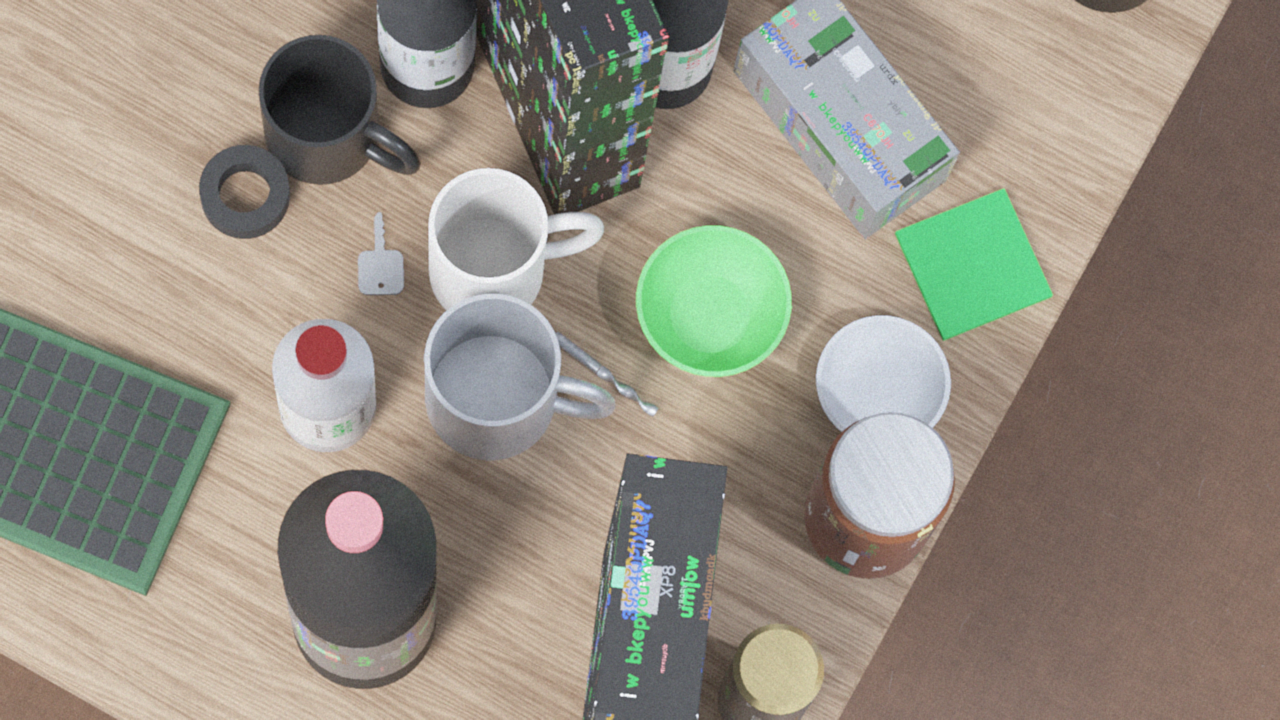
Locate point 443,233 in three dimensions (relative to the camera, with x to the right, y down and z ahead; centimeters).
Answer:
(-12.2, -7.9, 238.0)

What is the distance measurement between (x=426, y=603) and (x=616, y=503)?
12.2cm

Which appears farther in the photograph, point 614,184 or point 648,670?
point 614,184

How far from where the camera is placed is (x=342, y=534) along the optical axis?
2.04 m

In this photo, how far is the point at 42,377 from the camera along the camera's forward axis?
234.9 centimetres

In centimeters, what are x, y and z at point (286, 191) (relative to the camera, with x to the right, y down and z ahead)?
(-22.0, -10.5, 238.3)

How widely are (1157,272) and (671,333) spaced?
0.83 metres

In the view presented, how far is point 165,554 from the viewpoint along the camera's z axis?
7.694ft

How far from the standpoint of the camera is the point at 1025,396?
3.08 metres

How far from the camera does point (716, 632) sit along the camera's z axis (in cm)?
235.1

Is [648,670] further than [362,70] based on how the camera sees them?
No

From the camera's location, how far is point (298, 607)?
213.4 centimetres

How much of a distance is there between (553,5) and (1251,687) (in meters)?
1.15

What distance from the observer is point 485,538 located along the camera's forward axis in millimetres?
2358

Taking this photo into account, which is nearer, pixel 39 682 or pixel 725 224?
pixel 725 224

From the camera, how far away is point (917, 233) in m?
2.41

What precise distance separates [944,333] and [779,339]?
111mm
